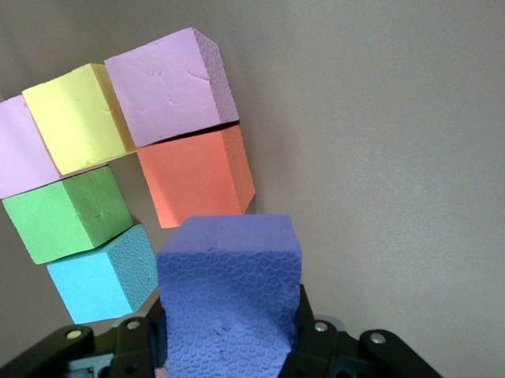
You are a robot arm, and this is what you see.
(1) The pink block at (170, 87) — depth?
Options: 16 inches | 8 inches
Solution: 8 inches
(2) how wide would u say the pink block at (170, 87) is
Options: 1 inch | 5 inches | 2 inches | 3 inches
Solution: 3 inches
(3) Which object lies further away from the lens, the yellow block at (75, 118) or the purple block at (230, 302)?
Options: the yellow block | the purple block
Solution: the yellow block
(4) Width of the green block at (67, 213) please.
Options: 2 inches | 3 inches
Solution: 2 inches
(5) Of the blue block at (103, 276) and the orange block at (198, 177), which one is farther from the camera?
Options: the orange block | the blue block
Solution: the blue block
